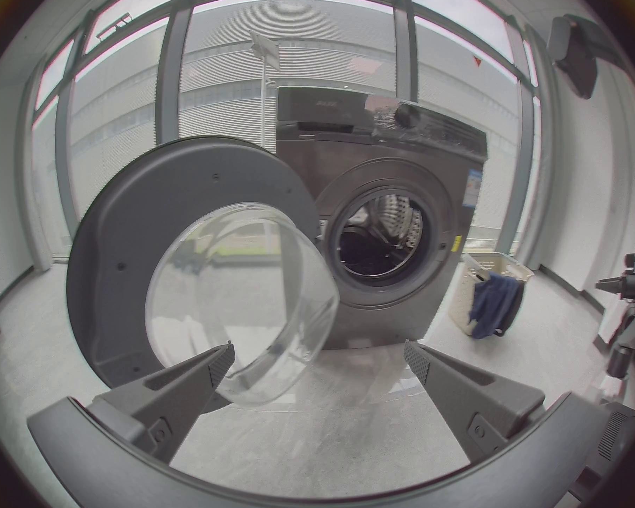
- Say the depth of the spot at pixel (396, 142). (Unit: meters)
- approx. 0.361 meters
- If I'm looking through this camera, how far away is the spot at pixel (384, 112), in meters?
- approx. 0.329 meters
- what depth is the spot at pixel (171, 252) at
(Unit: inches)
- approx. 6.2 inches
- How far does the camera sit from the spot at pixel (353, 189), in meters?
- approx. 0.420 meters
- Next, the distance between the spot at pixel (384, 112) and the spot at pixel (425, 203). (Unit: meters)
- approx. 0.256 meters
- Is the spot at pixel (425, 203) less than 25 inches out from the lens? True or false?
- true
